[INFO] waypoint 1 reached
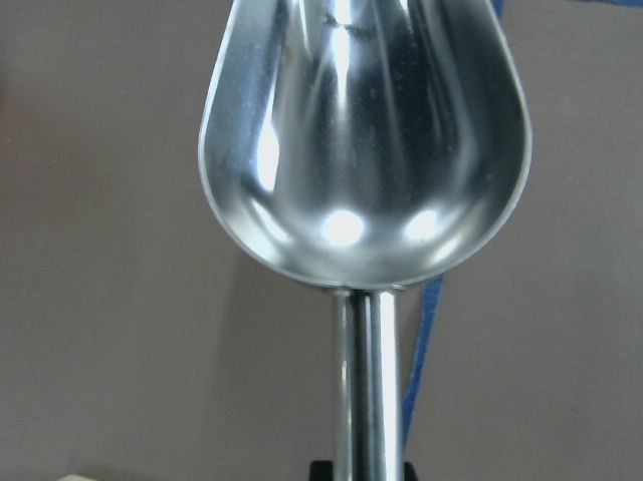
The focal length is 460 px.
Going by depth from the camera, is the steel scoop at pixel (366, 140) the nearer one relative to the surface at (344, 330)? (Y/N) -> N.
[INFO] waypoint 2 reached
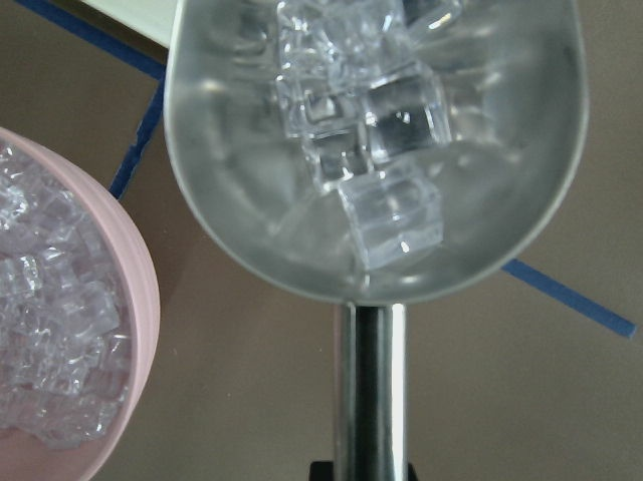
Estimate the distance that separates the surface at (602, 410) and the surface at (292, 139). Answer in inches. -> 10.6 inches.
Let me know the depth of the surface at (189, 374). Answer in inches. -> 12.1 inches.
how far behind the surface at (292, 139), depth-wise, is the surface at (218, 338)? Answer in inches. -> 5.5 inches.
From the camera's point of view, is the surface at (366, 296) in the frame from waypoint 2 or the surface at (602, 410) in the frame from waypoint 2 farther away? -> The surface at (602, 410) in the frame from waypoint 2.
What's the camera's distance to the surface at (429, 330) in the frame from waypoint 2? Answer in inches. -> 11.6 inches.
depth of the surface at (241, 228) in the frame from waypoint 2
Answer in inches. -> 6.0 inches.
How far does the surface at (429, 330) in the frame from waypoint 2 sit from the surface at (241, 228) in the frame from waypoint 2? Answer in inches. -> 7.1 inches.
